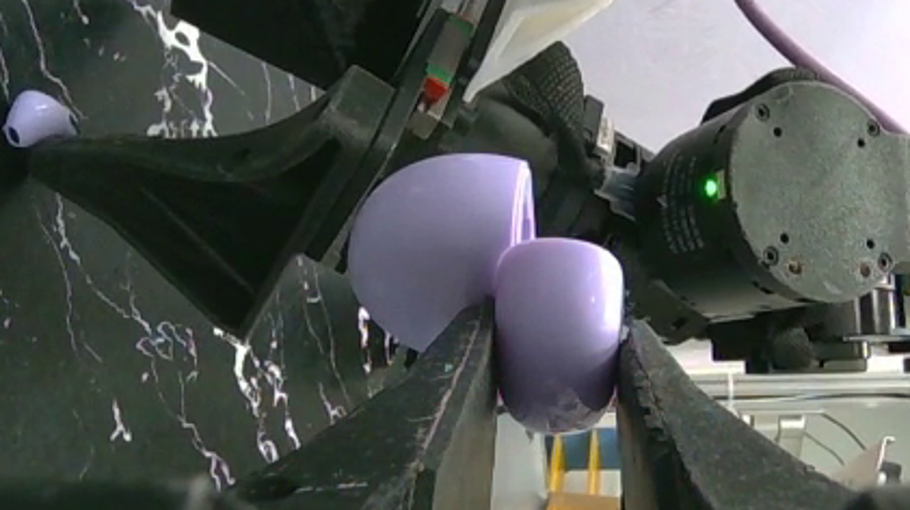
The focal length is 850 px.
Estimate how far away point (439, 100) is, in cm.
21.6
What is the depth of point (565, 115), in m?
0.260
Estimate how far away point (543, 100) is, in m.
0.260
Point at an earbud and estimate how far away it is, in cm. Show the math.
Position in the image: (35, 117)
Opposite edges: (7, 118), (74, 118)
Span in the image = 74 - 7 = 67 px
Physical span ≈ 2.0 cm
Depth = focal length × physical span / span in the image = 850 × 2.0 / 67 = 25.4 cm
